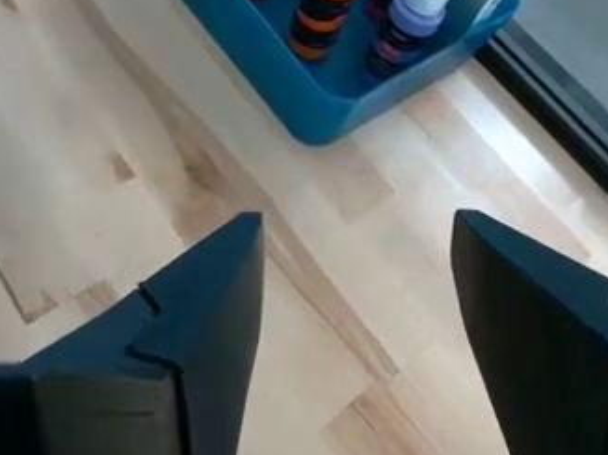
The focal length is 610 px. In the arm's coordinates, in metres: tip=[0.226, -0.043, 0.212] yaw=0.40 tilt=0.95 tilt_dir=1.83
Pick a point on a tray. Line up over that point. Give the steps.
Tray: pixel (279, 88)
Spot straight below the gripper: (244, 423)
Error right in the picture ≈ 0.007 m
Error up in the picture ≈ 0.185 m
Picture right, in the arm's axes = (cos(yaw), sin(yaw)) = (cos(0.40), sin(0.40)) = (0.921, 0.389)
Picture up, in the arm's axes = (-sin(yaw), cos(yaw)) = (-0.389, 0.921)
Move = error right * picture right + error up * picture up = 0.007 * (0.921, 0.389) + 0.185 * (-0.389, 0.921) = (-0.066, 0.173) m
Target = tip + move = (0.226, -0.043) + (-0.066, 0.173) = (0.160, 0.130) m
Distance to move = sqrt((-0.066)^2 + 0.173^2) = 0.185 m
Lined up before moving (within 0.02 m)? 0.185 >= 0.02, so no
